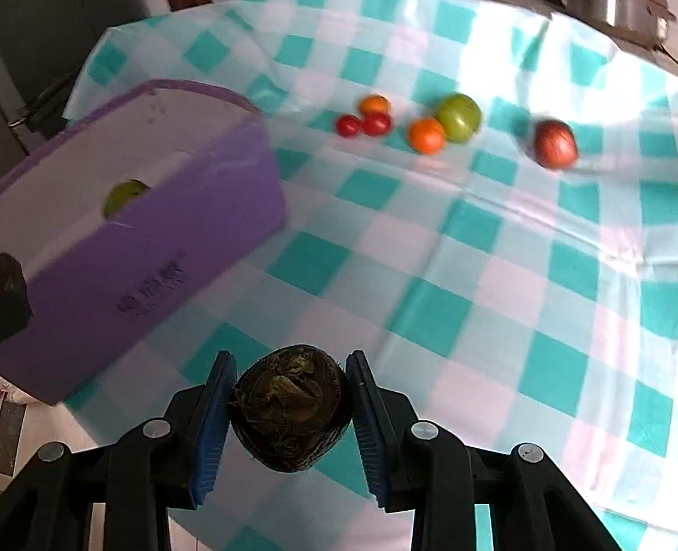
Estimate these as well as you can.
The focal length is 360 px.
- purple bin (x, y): (150, 260)
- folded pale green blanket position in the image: Not in frame.
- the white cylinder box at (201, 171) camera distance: Not found.
